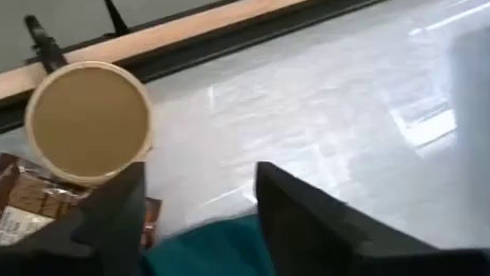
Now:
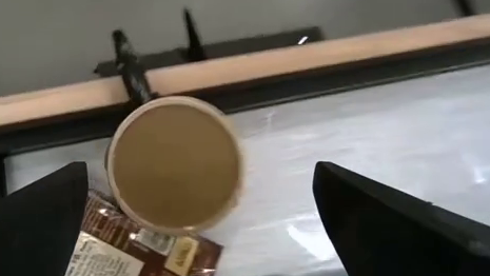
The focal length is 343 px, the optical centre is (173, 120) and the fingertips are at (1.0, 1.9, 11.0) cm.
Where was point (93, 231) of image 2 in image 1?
[37, 210]
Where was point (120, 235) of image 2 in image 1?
[63, 208]
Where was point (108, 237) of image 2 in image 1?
[51, 212]
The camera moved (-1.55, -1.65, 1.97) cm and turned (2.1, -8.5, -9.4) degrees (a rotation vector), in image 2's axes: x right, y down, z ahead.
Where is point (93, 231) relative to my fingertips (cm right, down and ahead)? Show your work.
Match in image 1: (37, 210)
Lens distortion: small
Corrected for the turn = (37, 210) rotated by (-2.1, 8.5, 9.4) degrees = (79, 200)
Parallax in y = 200 − 231 = -31 px
Pixels from centre = 200 − 120 = 80 px
Depth = (focal length × move down − pixels from centre × move ahead) ÷ parallax = (343 × (-1.65) − 80 × 1.97) ÷ (-31) = (-565.95 − 157.6) ÷ (-31) = -723.55 ÷ (-31) = 23.3 cm
Right of the camera = (x − centre x) × depth ÷ focal length = (93 − 173) × 23.3 ÷ 343 = -5.4 cm
Down from the camera = (y − centre y) × depth ÷ focal length = (231 − 120) × 23.3 ÷ 343 = 7.5 cm
Offset = (right, down, depth) − fingertips = (-5.4, 7.5, 23.3) − (1.0, 1.9, 11.0) = (-6.4, 5.6, 12.3) cm
Between the fingers? no
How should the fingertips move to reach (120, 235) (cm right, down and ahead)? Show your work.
Match in image 1: (63, 208)
Lens distortion: small
Corrected for the turn = (63, 208) rotated by (-2.1, 8.5, 9.4) degrees = (103, 203)
Parallax in y = 203 − 235 = -32 px
Pixels from centre = 203 − 120 = 83 px
Depth = (focal length × move down − pixels from centre × move ahead) ÷ parallax = (343 × (-1.65) − 83 × 1.97) ÷ (-32) = (-565.95 − 163.51) ÷ (-32) = -729.46 ÷ (-32) = 22.8 cm
Right of the camera = (x − centre x) × depth ÷ focal length = (120 − 173) × 22.8 ÷ 343 = -3.5 cm
Down from the camera = (y − centre y) × depth ÷ focal length = (235 − 120) × 22.8 ÷ 343 = 7.6 cm
Offset = (right, down, depth) − fingertips = (-3.5, 7.6, 22.8) − (1.0, 1.9, 11.0) = (-4.5, 5.7, 11.8) cm
Between the fingers? no
